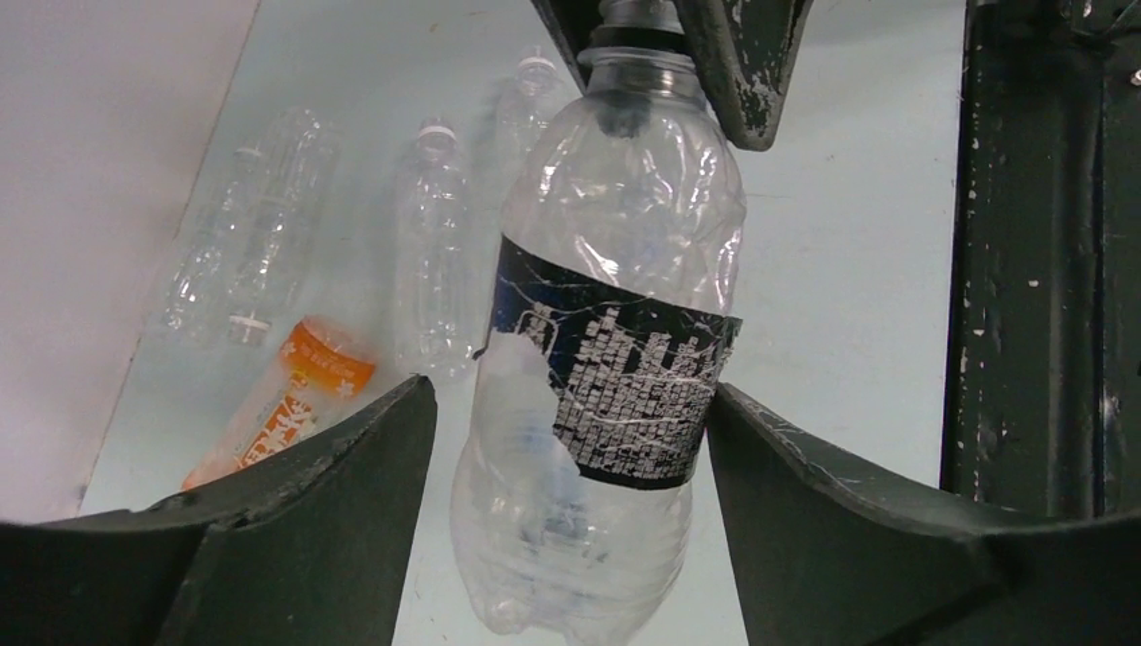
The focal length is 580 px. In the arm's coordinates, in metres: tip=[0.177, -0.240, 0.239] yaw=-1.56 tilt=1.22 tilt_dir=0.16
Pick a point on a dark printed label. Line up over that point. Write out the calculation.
Dark printed label: at (635, 350)
Where the gripper would land: (565, 392)
Gap right in the image ≈ 0.027 m
Gap up in the image ≈ 0.002 m
Image right, in the arm's axes = (cos(yaw), sin(yaw)) = (cos(-1.56), sin(-1.56)) = (0.011, -1.000)
Image up, in the arm's axes = (-sin(yaw), cos(yaw)) = (1.000, 0.011)
Move = gap right · image right + gap up · image up = 0.027 · (0.011, -1.000) + 0.002 · (1.000, 0.011) = (0.002, -0.027) m
New position = tip + move = (0.177, -0.240) + (0.002, -0.027) = (0.179, -0.267) m
Distance to move = √(0.002² + (-0.027)²) = 0.027 m
Lined up already (within 0.02 m)? 0.027 ≥ 0.02, so no
